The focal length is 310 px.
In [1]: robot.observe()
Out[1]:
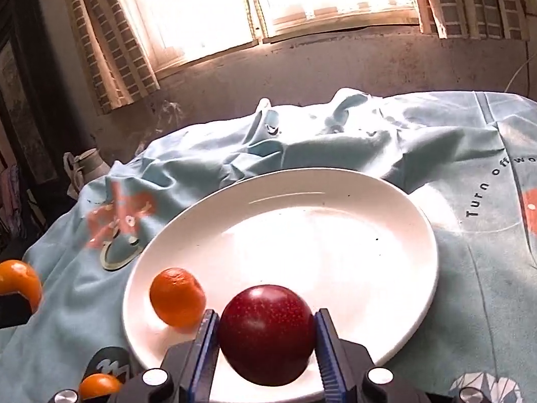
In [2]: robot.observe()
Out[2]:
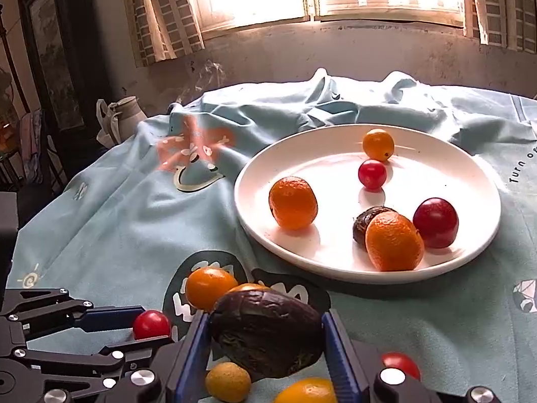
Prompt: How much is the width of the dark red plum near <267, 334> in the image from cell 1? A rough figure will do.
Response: A grasp on the dark red plum near <267, 334> in the image from cell 1 requires a jaw opening of about 4cm.

